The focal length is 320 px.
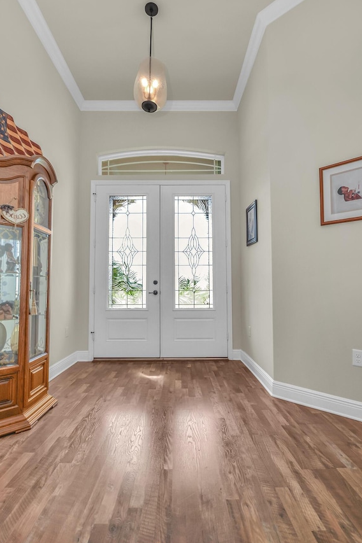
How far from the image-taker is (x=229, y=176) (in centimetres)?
439

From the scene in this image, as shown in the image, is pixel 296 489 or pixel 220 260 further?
pixel 220 260

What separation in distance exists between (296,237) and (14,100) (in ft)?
8.74

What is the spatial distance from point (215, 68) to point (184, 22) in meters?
0.73

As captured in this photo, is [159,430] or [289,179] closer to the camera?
[159,430]

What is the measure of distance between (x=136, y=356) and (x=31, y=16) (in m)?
3.77

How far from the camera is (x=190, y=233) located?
14.2ft

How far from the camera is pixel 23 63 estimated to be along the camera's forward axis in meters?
2.87

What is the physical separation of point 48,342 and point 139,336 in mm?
1620

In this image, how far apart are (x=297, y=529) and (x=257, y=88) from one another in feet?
11.9

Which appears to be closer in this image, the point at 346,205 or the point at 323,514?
the point at 323,514

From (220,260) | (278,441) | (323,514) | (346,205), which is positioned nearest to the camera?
(323,514)

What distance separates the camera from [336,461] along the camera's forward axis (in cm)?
181

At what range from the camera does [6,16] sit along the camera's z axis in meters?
2.59

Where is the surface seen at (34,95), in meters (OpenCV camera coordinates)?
(-1.40, -1.68, 3.08)

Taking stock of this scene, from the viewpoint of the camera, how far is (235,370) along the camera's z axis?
376 centimetres

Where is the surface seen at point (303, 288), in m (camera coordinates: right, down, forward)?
(1.03, 0.15, 2.74)

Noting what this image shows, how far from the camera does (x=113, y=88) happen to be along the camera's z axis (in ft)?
13.4

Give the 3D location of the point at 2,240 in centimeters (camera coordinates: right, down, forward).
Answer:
(-125, -22, 225)

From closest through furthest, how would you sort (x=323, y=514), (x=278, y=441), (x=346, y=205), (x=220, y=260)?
(x=323, y=514)
(x=278, y=441)
(x=346, y=205)
(x=220, y=260)

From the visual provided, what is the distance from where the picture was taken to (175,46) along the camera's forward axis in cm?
340

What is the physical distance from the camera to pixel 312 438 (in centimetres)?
208

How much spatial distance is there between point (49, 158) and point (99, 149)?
3.61 feet
